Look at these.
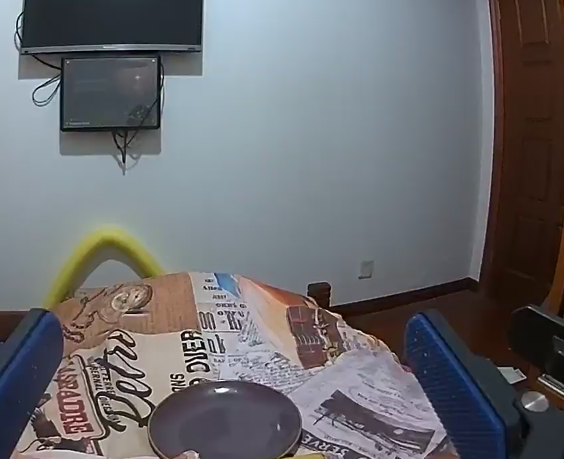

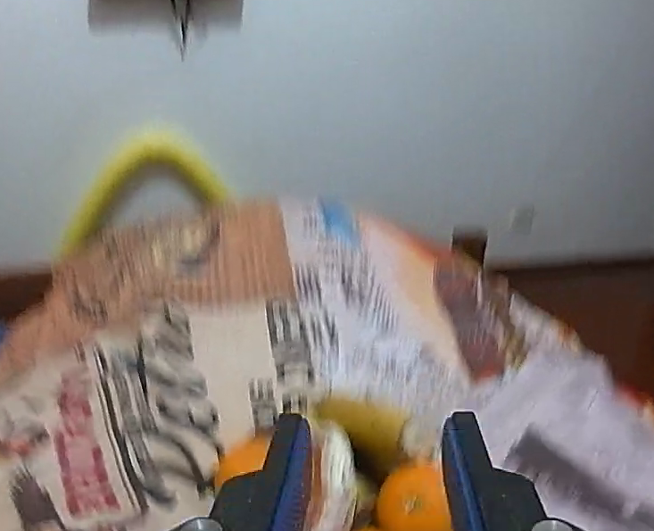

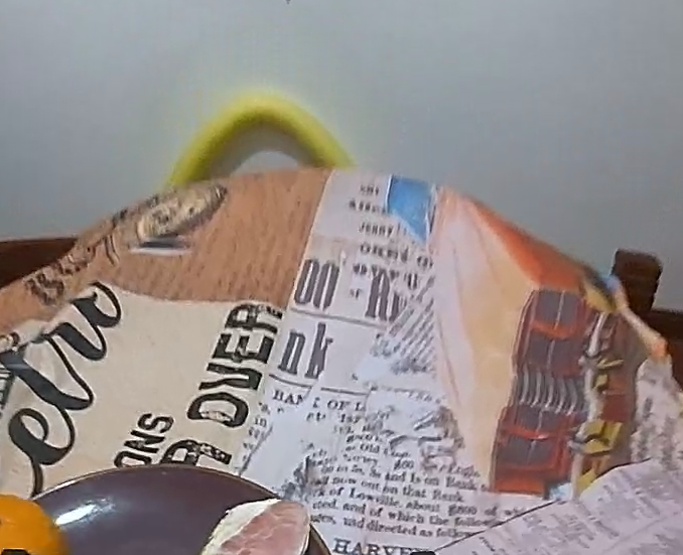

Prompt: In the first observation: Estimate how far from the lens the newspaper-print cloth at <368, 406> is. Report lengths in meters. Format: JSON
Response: {"estimate_m": 0.57}

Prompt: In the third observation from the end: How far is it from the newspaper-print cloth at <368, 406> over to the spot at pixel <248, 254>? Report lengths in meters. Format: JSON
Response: {"estimate_m": 1.31}

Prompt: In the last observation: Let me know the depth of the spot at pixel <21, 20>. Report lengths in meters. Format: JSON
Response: {"estimate_m": 1.27}

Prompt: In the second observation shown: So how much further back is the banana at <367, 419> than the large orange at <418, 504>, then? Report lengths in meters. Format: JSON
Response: {"estimate_m": 0.06}

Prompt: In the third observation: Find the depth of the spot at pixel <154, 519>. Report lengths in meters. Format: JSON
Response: {"estimate_m": 0.28}

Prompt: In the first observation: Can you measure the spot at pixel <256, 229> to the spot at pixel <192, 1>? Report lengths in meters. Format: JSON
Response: {"estimate_m": 1.01}

